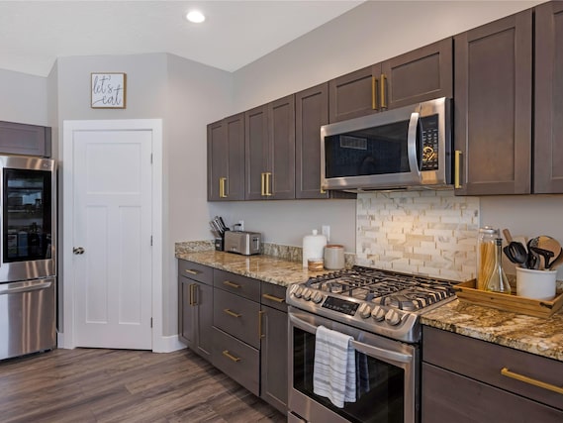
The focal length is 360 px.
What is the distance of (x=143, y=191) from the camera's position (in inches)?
132

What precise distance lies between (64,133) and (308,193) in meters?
2.47

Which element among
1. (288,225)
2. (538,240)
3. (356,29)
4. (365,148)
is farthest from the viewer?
(288,225)

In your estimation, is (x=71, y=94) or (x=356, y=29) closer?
(x=356, y=29)

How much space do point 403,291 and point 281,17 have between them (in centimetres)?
218

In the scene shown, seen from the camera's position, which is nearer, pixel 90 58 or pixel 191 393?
pixel 191 393

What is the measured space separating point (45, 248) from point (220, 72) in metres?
2.41

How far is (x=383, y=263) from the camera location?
239cm

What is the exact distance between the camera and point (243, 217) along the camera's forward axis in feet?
12.1

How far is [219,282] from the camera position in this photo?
2.76 m

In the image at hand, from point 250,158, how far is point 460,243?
174 centimetres

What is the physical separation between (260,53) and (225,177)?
4.01ft

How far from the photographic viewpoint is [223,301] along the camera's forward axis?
271 cm

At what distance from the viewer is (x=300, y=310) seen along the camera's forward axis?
199cm

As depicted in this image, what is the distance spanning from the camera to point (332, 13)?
2650 mm

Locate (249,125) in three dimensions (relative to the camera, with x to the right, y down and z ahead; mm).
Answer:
(-270, -729, 3007)

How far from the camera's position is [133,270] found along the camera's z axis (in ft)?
11.1

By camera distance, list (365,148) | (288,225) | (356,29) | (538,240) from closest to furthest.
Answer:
1. (538,240)
2. (365,148)
3. (356,29)
4. (288,225)

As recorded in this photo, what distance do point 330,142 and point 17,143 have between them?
10.3 feet

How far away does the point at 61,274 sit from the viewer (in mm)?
3396

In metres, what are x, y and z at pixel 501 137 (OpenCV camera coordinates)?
(0.97, -0.33, 1.58)

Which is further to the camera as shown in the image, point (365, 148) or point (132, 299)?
point (132, 299)

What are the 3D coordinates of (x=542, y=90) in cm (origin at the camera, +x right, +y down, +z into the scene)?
(106, -49, 146)
